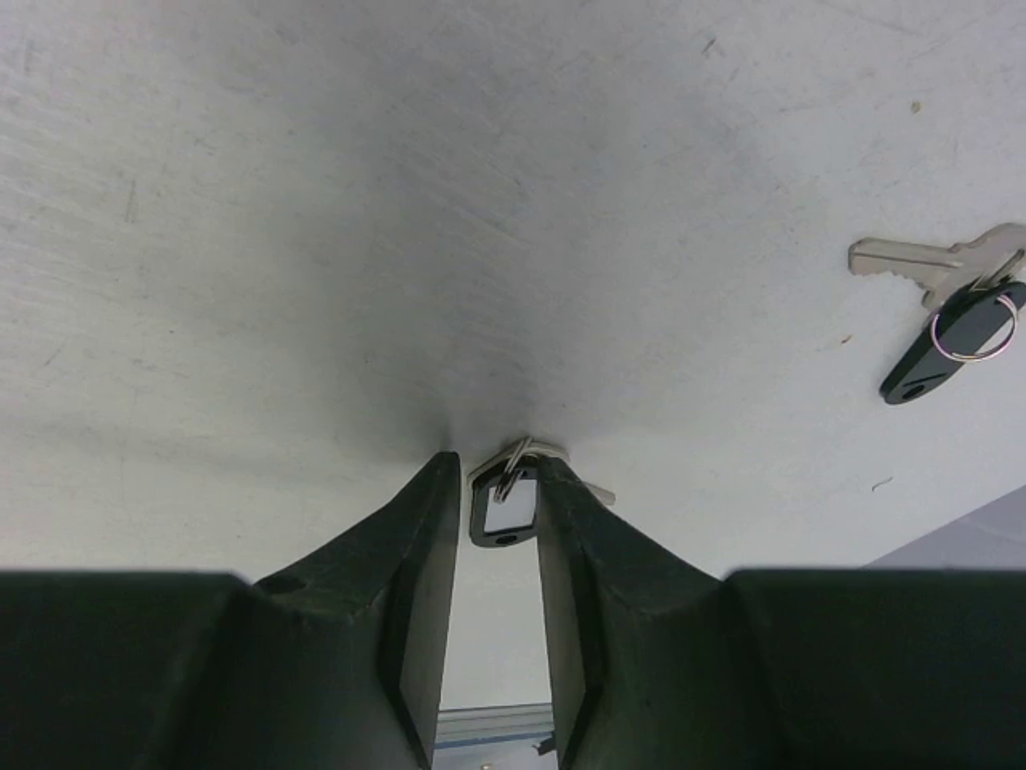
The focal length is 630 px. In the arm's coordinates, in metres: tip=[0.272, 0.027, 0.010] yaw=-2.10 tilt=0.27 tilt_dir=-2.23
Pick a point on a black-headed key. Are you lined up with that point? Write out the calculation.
Black-headed key: at (500, 504)
Spot straight below the gripper: (492, 446)
Gap right in the image ≈ 0.001 m
Gap up in the image ≈ -0.025 m
Image right, in the arm's axes = (cos(yaw), sin(yaw)) = (cos(-2.10), sin(-2.10)) = (-0.505, -0.863)
Image up, in the arm's axes = (-sin(yaw), cos(yaw)) = (0.863, -0.505)
Move = gap right × image right + gap up × image up = 0.001 × (-0.505, -0.863) + (-0.025) × (0.863, -0.505) = (-0.022, 0.012) m
New position = tip + move = (0.272, 0.027) + (-0.022, 0.012) = (0.250, 0.039) m
Distance to move = √((-0.022)² + 0.012²) = 0.025 m
Lined up (within 0.02 m)? 0.025 ≥ 0.02, so no
